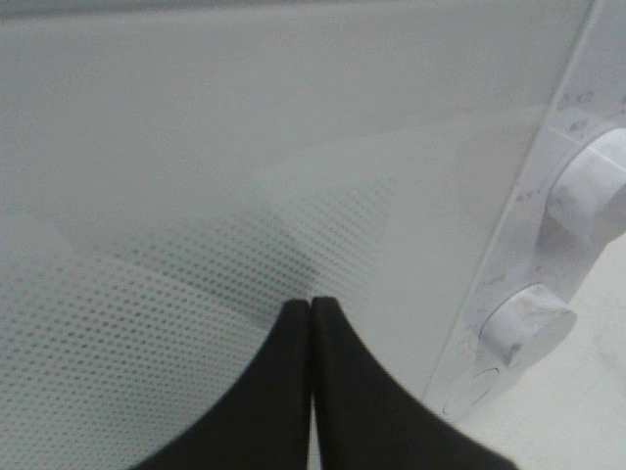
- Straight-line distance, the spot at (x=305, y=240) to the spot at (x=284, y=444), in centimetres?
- approx. 6.3 centimetres
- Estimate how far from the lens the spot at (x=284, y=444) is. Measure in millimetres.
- approx. 64 millimetres
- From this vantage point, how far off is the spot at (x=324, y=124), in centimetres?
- approx. 10.4 centimetres
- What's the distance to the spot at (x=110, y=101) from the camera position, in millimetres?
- approx. 79 millimetres
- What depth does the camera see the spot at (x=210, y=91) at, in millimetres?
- approx. 86 millimetres
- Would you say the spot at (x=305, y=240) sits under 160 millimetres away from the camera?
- yes
